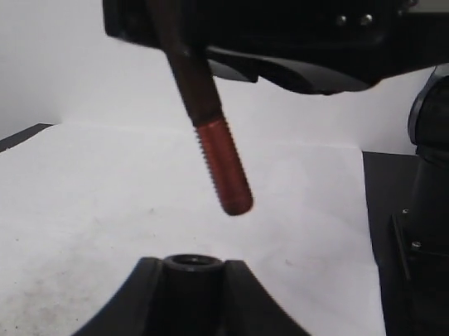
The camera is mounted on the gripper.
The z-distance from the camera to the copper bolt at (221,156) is 111 mm.
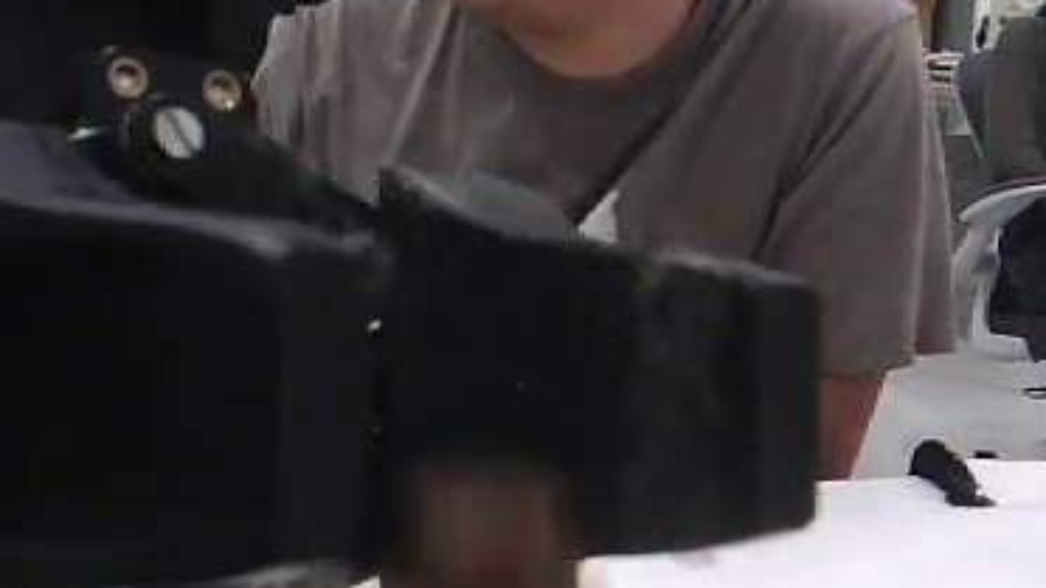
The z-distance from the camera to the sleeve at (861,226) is 698 mm.
